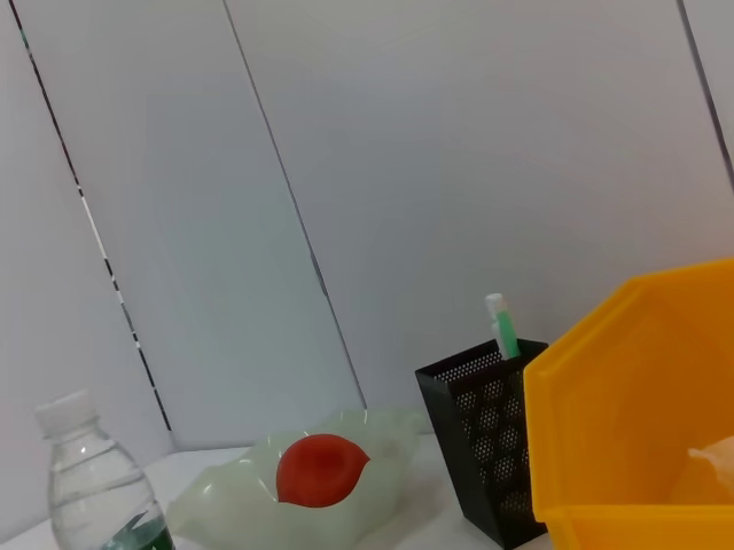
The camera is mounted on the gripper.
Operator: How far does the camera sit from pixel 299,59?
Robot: 67 cm
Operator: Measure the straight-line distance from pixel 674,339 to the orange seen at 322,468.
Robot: 27 cm
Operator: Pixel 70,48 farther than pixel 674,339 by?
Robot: 43 cm
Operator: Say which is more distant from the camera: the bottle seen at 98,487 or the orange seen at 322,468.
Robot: The orange
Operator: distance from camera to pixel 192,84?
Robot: 77 cm
